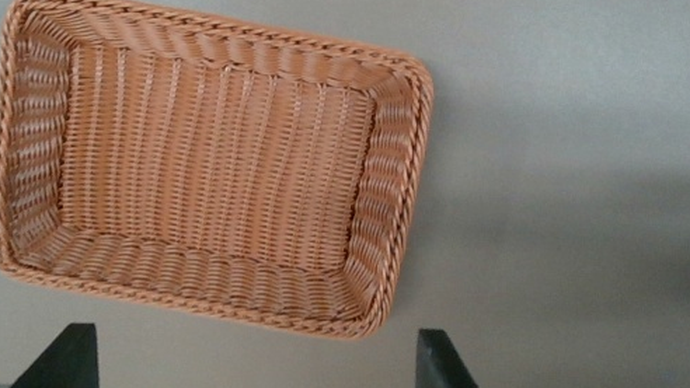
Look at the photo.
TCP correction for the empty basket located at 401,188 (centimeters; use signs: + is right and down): +10.0, -0.9
